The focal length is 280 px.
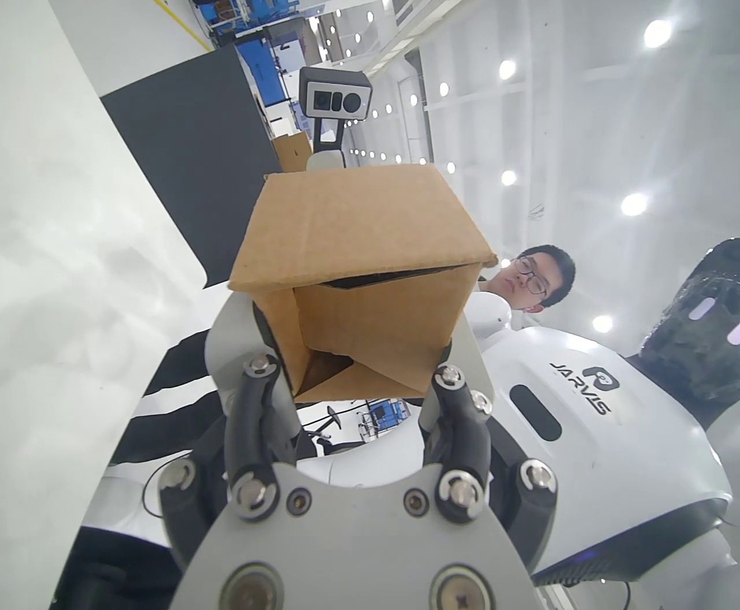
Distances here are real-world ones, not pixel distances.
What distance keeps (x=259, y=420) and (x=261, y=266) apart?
45mm

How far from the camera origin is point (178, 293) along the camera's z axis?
522 millimetres

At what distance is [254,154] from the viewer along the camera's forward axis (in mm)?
970

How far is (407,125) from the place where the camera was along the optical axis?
6.10 metres

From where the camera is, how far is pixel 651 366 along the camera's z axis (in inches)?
14.25

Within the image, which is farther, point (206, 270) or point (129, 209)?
point (206, 270)

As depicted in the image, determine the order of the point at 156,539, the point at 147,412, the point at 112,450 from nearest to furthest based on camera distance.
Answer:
the point at 112,450 < the point at 156,539 < the point at 147,412

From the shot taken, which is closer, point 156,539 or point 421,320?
point 421,320

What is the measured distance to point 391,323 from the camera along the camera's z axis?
0.349 feet

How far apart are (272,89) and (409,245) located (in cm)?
657.7

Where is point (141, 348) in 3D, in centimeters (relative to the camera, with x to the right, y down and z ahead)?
(-32.3, 5.9, 39.3)

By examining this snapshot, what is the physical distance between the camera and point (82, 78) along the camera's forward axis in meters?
0.40

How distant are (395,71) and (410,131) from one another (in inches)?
51.51

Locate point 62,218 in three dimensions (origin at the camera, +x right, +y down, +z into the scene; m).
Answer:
(-0.384, -0.117, 0.326)

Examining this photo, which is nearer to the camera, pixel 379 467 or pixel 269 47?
pixel 379 467

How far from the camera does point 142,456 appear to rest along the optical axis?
83.3 centimetres

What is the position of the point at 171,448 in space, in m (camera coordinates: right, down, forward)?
(-0.592, 0.435, 0.828)

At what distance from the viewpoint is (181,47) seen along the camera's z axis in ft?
9.62

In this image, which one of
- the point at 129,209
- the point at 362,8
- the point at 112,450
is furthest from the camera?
the point at 362,8

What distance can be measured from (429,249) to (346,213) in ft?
0.11

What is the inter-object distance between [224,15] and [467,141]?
182.73 inches

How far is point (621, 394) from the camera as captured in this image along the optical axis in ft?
0.87

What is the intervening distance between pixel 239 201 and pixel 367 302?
1123mm
